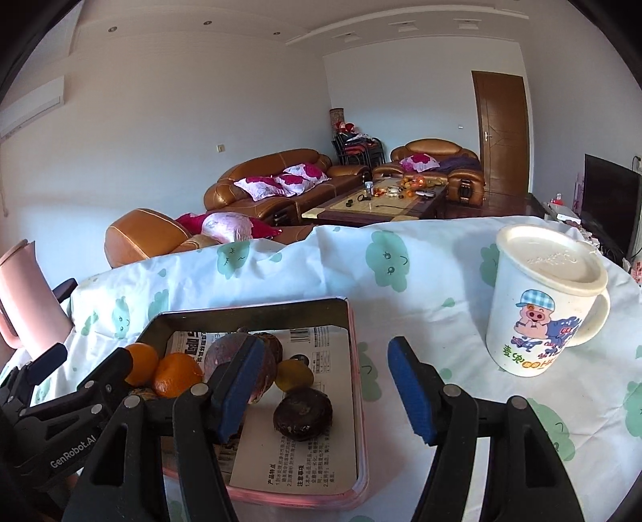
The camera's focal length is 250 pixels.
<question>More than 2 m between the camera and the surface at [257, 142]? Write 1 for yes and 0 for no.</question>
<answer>1</answer>
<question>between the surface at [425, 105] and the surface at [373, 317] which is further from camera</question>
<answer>surface at [425, 105]</answer>
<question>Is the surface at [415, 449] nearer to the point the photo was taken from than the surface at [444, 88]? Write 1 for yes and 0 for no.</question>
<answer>1</answer>
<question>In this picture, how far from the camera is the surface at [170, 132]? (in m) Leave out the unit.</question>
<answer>1.9</answer>
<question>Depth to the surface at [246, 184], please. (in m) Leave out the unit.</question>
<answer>2.3</answer>
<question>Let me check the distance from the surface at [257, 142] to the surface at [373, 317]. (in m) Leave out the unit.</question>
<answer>3.3</answer>
